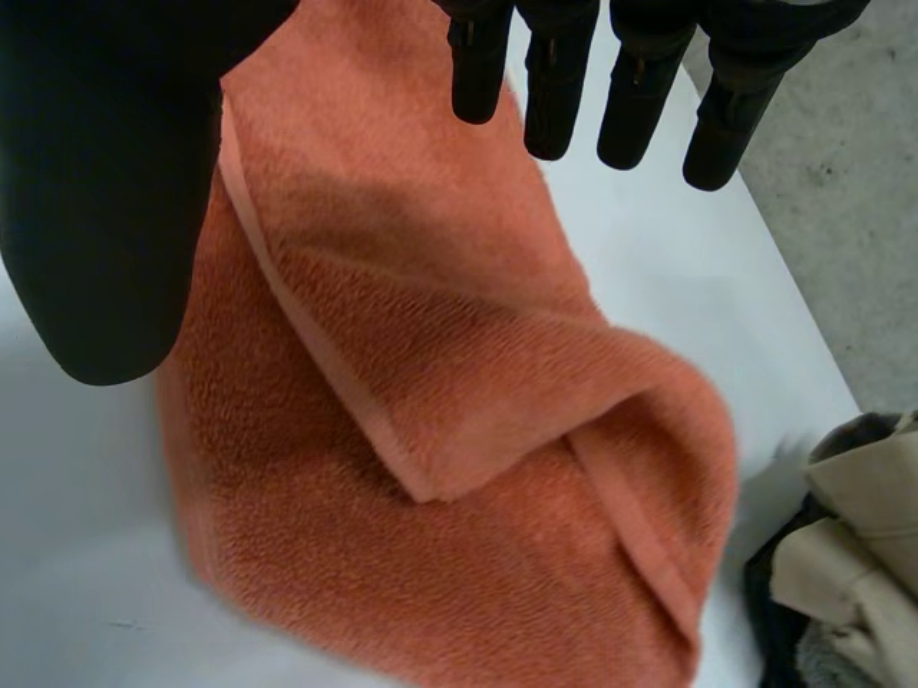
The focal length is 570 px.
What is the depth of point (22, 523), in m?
0.144
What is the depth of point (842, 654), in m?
0.244
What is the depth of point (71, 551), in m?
0.149
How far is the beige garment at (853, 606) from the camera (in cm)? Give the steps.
True size ≈ 3.8 cm
Endpoints: (829, 637), (884, 570)
Size in the image = √((884 − 829)² + (637 − 570)²) = 87 px
Distance = focal length × true size ÷ size in the image = 570 × 3.8 ÷ 87 = 24.9 cm
